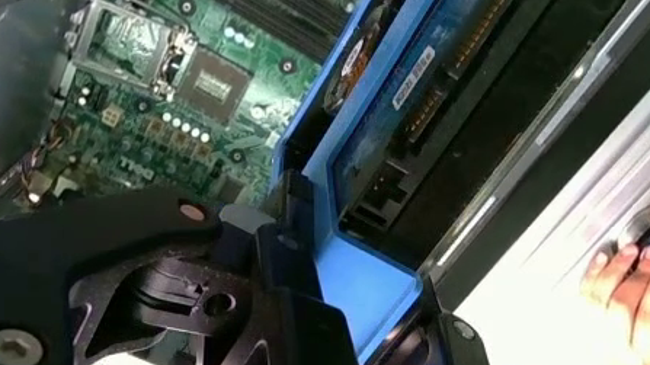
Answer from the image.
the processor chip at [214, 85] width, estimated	4 centimeters
